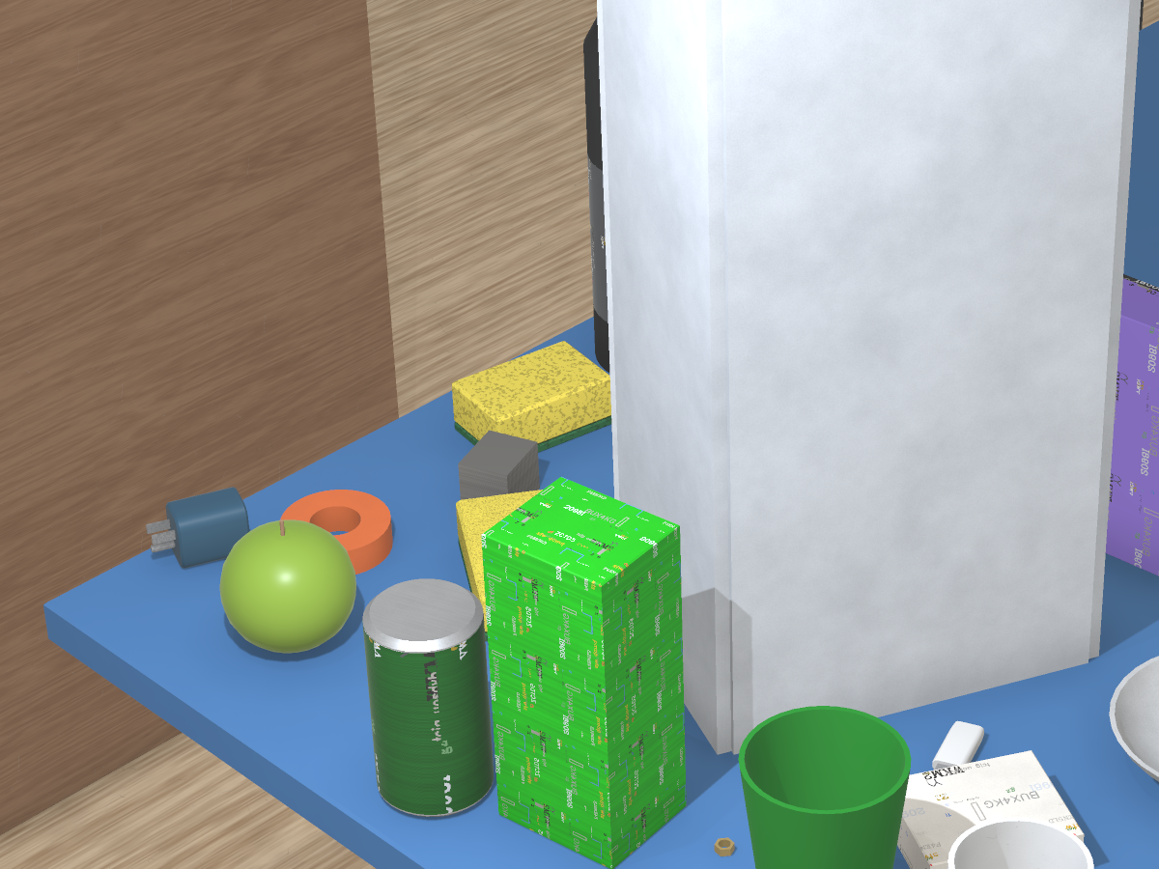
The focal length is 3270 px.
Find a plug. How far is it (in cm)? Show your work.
Pixel: (202, 527)
Opposite edges: (152, 540), (247, 518)
Apparent size = √((247 − 152)² + (540 − 518)²) = 98 px
True size ≈ 6.1 cm
Distance from the camera = focal length × true size / apparent size = 3270 × 6.1 / 98 = 203.5 cm
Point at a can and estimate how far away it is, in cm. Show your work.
Pixel: (429, 696)
Opposite edges: (420, 579), (438, 816)
Apparent size = √((438 − 420)² + (816 − 579)²) = 238 px
True size ≈ 13.4 cm
Distance from the camera = focal length × true size / apparent size = 3270 × 13.4 / 238 = 184.1 cm
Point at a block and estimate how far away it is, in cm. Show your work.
Pixel: (499, 466)
Opposite edges: (459, 466), (537, 461)
Apparent size = √((537 − 459)² + (466 − 461)²) = 78 px
True size ≈ 5.1 cm
Distance from the camera = focal length × true size / apparent size = 3270 × 5.1 / 78 = 213.8 cm
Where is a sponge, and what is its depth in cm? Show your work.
Pixel: (535, 398)
Opposite edges: (516, 358), (549, 448)
Apparent size = √((549 − 516)² + (448 − 358)²) = 96 px
True size ≈ 6.6 cm
Distance from the camera = focal length × true size / apparent size = 3270 × 6.6 / 96 = 224.8 cm
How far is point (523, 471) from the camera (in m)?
2.067
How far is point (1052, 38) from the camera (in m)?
1.683
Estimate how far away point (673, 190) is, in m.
1.715
